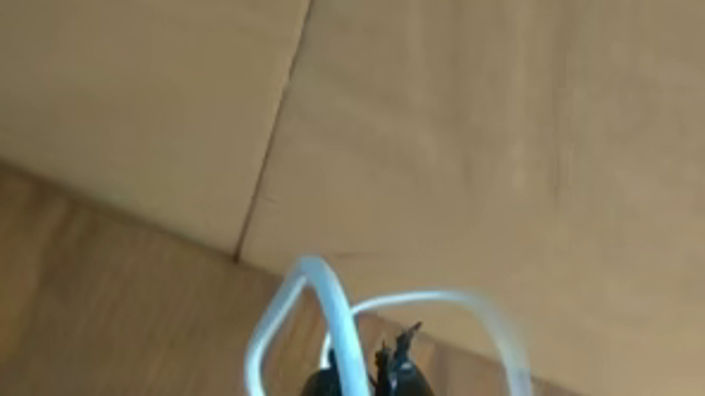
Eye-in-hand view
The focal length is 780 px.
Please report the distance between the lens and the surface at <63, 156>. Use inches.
14.7 in
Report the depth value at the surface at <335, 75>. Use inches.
10.4 in
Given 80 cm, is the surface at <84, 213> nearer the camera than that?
yes
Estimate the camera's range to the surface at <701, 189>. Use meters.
0.257 m
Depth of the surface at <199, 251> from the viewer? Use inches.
16.0 in
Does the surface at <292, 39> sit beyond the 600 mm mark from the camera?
no
